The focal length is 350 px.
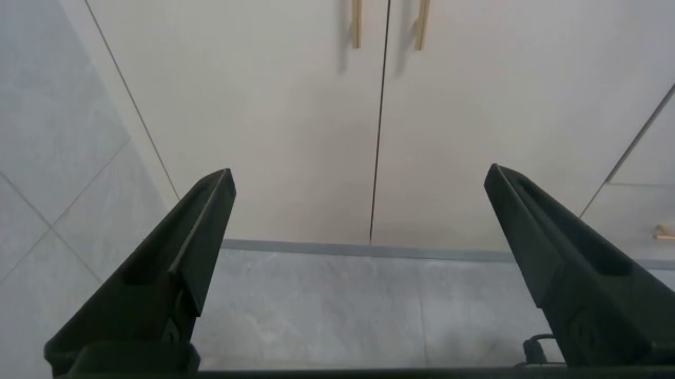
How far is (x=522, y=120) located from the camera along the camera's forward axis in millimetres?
518

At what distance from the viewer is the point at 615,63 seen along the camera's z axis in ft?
1.473

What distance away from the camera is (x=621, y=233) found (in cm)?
66.7

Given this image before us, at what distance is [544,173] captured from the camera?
0.586 m

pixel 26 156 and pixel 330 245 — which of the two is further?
pixel 330 245

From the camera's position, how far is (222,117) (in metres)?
0.548

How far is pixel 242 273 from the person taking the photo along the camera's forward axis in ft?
2.735

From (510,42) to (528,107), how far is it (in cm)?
11.1

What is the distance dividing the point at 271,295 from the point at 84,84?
54.0 centimetres

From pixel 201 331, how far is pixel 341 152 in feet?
1.631

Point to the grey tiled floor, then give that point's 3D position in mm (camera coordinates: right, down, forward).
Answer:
(315, 305), at (-40, 259, 771)

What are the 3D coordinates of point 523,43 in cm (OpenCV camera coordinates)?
(24.6, -19.1, 43.8)

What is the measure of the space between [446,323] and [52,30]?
33.12 inches

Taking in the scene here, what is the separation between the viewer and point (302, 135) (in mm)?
563

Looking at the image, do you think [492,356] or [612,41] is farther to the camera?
[492,356]

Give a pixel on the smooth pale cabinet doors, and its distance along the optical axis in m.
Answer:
[315, 116], 0.537 m

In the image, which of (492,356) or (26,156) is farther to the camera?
(492,356)

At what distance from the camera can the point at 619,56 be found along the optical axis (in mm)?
442

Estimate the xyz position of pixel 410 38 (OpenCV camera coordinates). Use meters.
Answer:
(0.101, -0.199, 0.444)
